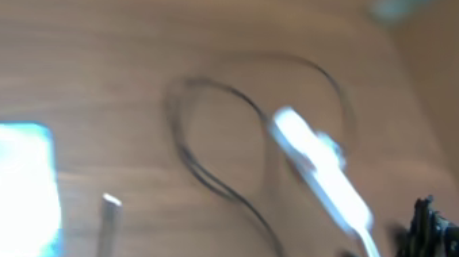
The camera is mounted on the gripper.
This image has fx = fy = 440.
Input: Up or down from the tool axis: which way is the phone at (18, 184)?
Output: Down
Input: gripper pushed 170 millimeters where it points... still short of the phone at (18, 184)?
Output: Yes
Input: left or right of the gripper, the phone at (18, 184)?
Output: left
